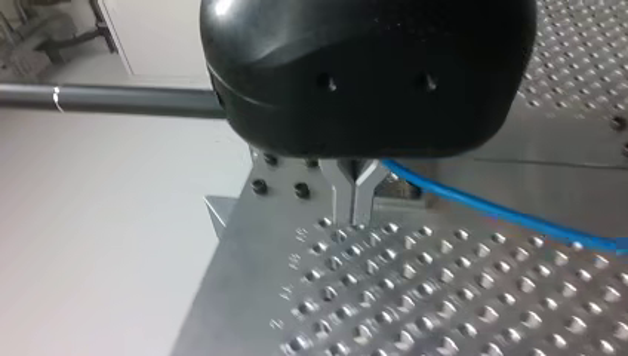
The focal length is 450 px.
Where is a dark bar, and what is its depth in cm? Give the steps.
Position in the image: (111, 98)
Endpoints: (111, 112), (113, 87)
Size in the image = √((113 - 111)² + (112 - 87)²) = 25 px
Real size ≈ 2.6 cm
Distance = focal length × real size / size in the image = 450 × 2.6 / 25 = 46.8 cm
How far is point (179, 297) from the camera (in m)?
1.06
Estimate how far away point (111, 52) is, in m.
1.96
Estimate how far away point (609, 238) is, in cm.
24.9
